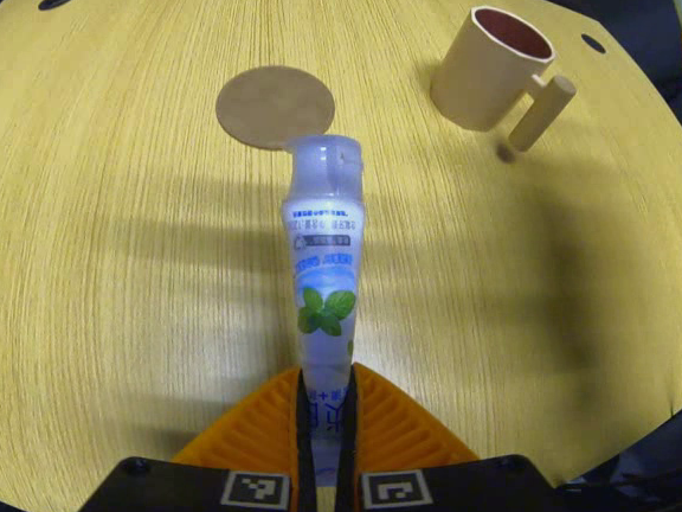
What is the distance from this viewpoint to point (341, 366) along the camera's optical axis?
4.97 inches

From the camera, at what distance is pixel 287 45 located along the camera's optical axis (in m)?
0.307

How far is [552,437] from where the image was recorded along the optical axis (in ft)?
0.709

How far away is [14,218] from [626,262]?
51.7 centimetres

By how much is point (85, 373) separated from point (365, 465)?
0.600ft

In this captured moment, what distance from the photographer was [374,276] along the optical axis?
0.237m

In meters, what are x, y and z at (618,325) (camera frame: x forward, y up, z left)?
(0.260, -0.075, -0.240)

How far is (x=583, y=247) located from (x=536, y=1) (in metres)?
0.557

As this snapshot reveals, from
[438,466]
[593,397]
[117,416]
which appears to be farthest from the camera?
[593,397]

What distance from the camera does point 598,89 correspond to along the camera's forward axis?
1.301ft

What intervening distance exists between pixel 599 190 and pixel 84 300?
17.60 inches

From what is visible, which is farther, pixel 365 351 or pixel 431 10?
pixel 431 10

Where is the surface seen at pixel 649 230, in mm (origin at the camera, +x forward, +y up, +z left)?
(310, 21, -335)

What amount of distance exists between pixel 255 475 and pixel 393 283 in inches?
7.01

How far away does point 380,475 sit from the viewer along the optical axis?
74 millimetres

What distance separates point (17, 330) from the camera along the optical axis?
0.175 meters

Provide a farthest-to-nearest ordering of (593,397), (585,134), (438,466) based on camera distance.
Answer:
(585,134) → (593,397) → (438,466)

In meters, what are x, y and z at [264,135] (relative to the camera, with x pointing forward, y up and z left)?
(0.256, 0.098, 0.055)

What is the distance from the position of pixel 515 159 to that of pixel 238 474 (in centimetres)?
32.8

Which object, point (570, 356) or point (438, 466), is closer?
point (438, 466)

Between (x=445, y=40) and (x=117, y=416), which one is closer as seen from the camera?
(x=117, y=416)

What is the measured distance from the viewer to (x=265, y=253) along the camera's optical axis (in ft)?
0.747

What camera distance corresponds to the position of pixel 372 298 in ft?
0.760
